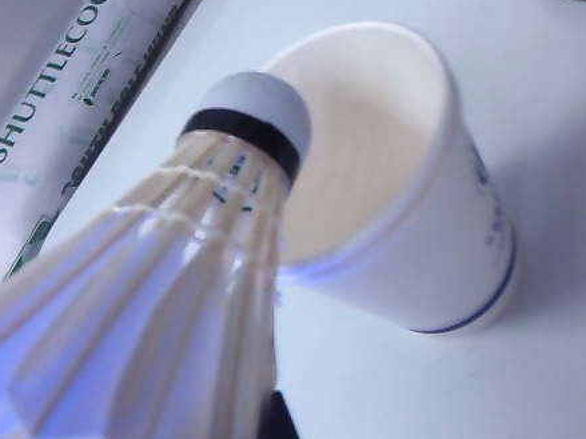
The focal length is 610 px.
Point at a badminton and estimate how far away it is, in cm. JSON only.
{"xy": [147, 347], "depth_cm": 7.6}
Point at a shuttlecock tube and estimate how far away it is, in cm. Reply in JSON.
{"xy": [88, 74], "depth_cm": 47.4}
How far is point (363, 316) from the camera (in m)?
0.225
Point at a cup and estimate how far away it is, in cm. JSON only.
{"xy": [421, 208], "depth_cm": 13.4}
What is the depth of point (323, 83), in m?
0.169
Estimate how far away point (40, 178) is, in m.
0.454
